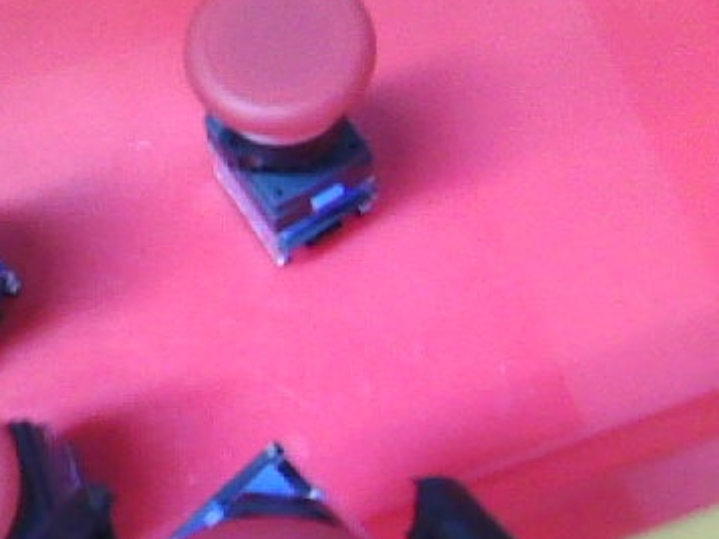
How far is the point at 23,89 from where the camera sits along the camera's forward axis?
0.278 metres

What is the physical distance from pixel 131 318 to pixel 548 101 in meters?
0.129

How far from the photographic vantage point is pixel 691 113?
28.1 centimetres

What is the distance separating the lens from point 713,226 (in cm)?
26.9

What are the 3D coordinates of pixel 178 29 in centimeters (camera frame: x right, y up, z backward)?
(-5.3, 7.0, -28.6)

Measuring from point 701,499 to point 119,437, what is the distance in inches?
5.33

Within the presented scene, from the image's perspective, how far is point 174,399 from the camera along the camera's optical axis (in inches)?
9.85

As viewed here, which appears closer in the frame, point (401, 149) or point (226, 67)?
point (226, 67)

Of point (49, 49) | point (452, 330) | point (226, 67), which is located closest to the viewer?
point (226, 67)

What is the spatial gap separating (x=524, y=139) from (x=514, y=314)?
50 millimetres

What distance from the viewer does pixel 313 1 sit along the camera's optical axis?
203 millimetres

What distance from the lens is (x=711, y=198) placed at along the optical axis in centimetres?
27.2

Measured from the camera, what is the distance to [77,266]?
0.261 m

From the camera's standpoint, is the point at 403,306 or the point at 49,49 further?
the point at 49,49

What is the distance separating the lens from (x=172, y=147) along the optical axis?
0.274m

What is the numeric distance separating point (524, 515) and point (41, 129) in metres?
0.166

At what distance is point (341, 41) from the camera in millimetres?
200

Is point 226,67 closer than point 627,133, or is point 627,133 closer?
point 226,67

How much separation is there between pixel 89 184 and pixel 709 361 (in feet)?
0.551

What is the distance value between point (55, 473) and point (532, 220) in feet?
0.456

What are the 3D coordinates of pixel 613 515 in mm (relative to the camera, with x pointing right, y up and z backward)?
(53, -52, -216)

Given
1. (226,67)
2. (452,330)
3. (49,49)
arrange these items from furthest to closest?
(49,49) → (452,330) → (226,67)

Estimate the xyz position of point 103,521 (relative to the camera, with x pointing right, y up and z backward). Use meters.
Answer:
(-0.026, -0.026, -0.099)
